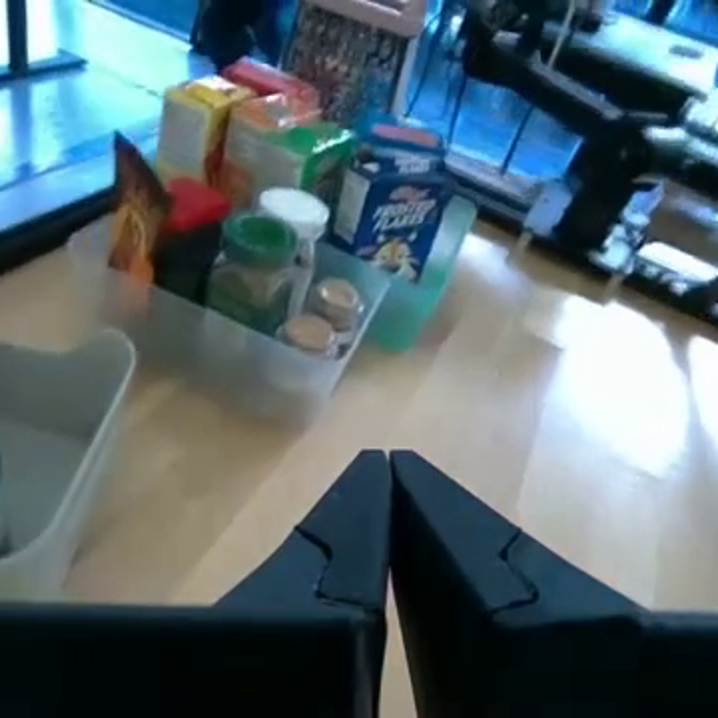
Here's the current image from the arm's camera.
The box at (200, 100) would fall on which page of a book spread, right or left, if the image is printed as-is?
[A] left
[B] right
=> A
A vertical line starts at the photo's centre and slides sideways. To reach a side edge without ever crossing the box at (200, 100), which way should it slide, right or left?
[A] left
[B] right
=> B
